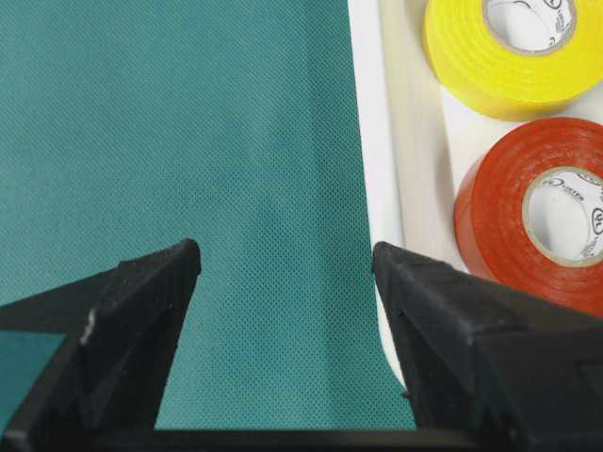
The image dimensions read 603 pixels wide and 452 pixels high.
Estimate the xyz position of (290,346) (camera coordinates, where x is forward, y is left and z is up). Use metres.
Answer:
(0.224, 0.002, -0.041)

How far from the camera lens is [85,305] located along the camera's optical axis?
10.1 cm

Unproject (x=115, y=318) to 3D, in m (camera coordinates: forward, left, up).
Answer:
(0.100, 0.030, -0.014)

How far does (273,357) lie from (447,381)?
111mm

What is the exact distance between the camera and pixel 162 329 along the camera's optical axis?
0.131m

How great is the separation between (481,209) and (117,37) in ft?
0.520

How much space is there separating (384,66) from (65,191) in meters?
0.127

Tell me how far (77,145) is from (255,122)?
6.9cm

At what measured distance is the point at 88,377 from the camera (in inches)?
3.58

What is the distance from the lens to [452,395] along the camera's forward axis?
4.57 inches

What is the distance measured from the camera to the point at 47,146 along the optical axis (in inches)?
9.30

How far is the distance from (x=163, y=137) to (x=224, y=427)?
0.366 ft

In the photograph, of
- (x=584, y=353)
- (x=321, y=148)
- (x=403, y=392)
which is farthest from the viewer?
(x=321, y=148)

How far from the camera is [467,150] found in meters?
0.240

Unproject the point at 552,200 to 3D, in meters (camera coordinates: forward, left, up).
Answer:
(0.237, -0.099, 0.014)

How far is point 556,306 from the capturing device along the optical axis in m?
0.099

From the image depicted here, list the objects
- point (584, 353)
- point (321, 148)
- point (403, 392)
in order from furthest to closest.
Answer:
1. point (321, 148)
2. point (403, 392)
3. point (584, 353)

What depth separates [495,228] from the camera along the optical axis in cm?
21.5

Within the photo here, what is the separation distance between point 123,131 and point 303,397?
0.403 feet

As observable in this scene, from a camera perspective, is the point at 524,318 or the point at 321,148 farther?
the point at 321,148

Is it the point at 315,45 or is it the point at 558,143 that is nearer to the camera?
the point at 558,143

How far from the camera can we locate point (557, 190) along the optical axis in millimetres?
237

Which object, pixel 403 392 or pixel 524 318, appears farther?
pixel 403 392
